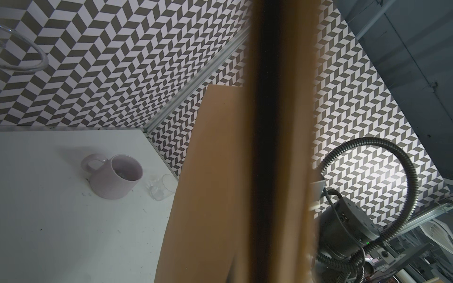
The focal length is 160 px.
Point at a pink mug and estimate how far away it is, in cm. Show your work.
Location: (115, 176)
Opposite edges: (111, 199), (112, 157)
Size in the image = √((112 − 111)² + (199 − 157)²) = 42 px
Real size ≈ 11.6 cm
Distance from the camera = focal length × real size ÷ size in the image = 160 × 11.6 ÷ 42 = 44.2 cm
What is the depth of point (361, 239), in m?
0.20
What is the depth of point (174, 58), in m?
0.53
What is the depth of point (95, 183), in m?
0.43
